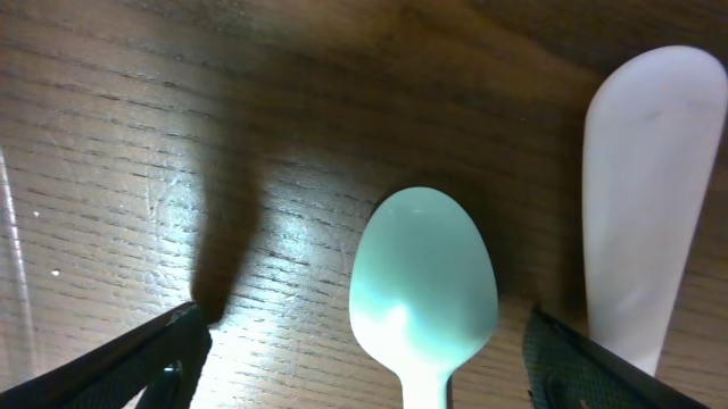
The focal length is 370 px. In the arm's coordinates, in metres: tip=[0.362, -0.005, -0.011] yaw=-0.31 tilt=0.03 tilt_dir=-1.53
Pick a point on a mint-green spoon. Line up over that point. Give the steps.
Mint-green spoon: at (423, 297)
Spot straight below the gripper: (359, 338)
Offset right in the picture ≈ 0.014 m
Offset up in the picture ≈ 0.020 m
Picture right, in the arm's axes = (cos(yaw), sin(yaw)) = (cos(-0.31), sin(-0.31)) = (0.952, -0.305)
Picture up, in the arm's axes = (-sin(yaw), cos(yaw)) = (0.305, 0.952)
Move = offset right · picture right + offset up · picture up = 0.014 · (0.952, -0.305) + 0.020 · (0.305, 0.952) = (0.019, 0.015) m
Goal = tip + move = (0.362, -0.005) + (0.019, 0.015) = (0.381, 0.010) m
Distance to move = √(0.019² + 0.015²) = 0.024 m
Lined up before moving (within 0.02 m)? 0.024 ≥ 0.02, so no
